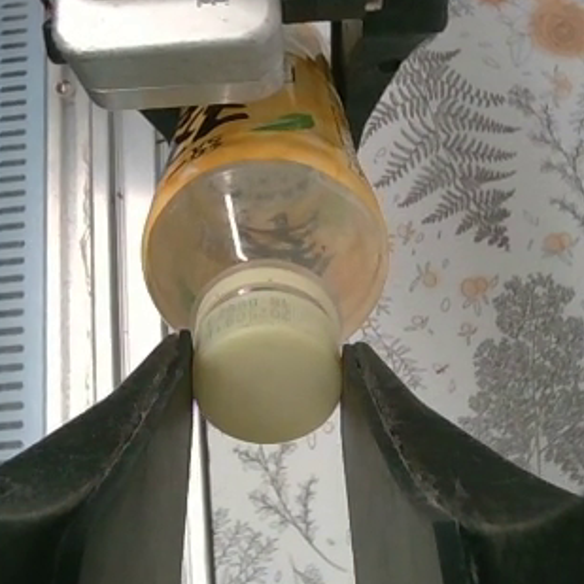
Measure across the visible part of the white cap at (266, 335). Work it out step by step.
Physical size ≈ 3.4 cm
Opposite edges: (266, 267), (266, 443)
Size in the image = 443 - 267 = 176 px
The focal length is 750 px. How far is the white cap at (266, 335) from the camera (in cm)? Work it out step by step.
Depth = focal length * physical size / size in the image = 750 * 3.4 / 176 = 14.5 cm
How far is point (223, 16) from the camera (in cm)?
13.2
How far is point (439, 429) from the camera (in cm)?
9.7
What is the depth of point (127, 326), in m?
0.44
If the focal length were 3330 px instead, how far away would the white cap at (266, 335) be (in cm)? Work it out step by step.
Depth = focal length * physical size / size in the image = 3330 * 3.4 / 176 = 64.3 cm
